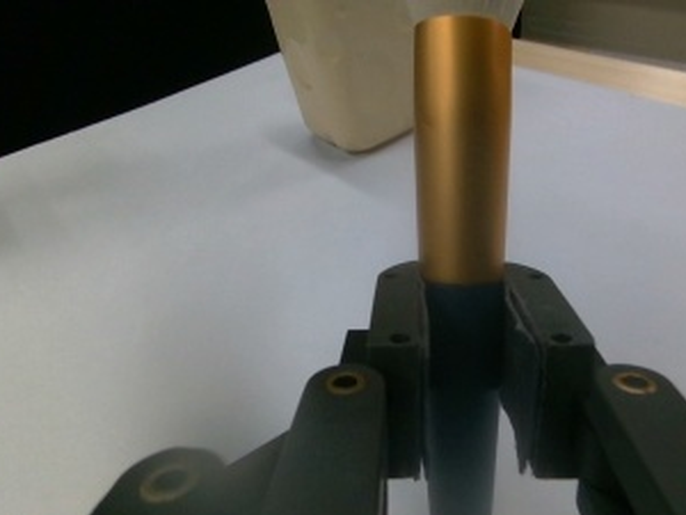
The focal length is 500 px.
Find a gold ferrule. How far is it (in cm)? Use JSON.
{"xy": [460, 40], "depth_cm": 7.1}
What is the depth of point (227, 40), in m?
0.779
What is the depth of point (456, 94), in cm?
7.3
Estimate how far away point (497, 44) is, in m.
0.073
